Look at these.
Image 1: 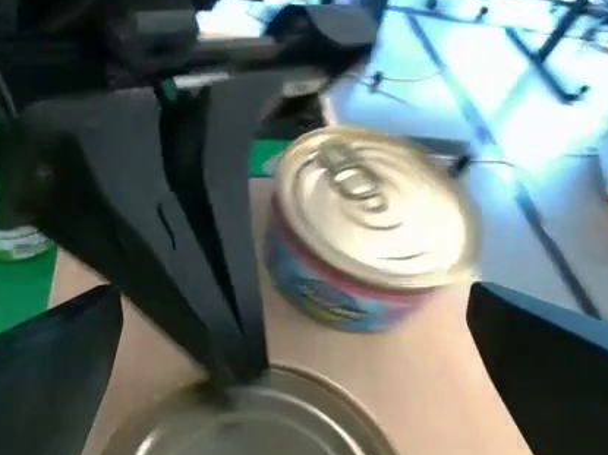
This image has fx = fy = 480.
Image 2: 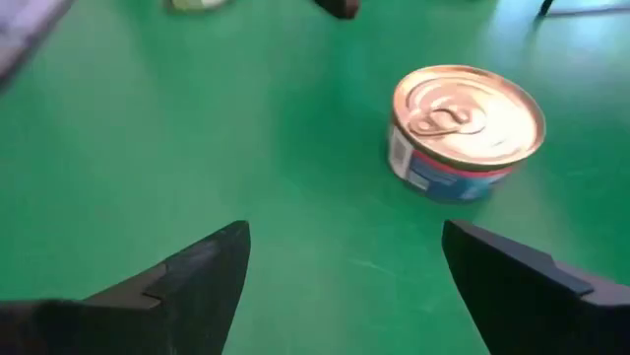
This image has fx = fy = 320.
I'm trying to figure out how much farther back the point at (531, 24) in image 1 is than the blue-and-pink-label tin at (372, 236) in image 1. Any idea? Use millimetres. about 2991 mm
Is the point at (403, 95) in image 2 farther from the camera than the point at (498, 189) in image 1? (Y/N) N
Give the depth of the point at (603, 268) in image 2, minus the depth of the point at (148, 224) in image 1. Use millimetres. 66 mm
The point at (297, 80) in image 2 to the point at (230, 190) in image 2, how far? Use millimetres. about 123 mm
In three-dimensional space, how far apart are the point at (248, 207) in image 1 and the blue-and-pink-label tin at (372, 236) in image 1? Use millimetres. about 70 mm
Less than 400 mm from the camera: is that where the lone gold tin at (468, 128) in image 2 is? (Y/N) Y
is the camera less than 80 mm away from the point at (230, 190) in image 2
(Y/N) N
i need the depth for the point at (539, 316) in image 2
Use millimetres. about 66 mm
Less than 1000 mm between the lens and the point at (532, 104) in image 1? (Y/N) N
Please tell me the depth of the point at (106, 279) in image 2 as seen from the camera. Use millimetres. about 171 mm
